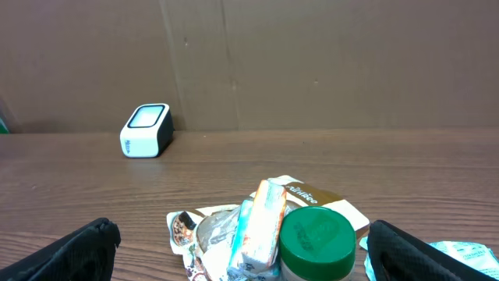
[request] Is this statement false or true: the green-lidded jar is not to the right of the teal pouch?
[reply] True
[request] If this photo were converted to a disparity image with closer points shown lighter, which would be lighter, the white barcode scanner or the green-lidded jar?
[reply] The green-lidded jar
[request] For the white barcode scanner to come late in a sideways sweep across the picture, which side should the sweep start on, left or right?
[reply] Right
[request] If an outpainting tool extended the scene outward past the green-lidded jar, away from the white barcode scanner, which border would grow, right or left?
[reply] Right
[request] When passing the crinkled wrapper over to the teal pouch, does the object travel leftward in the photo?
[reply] No
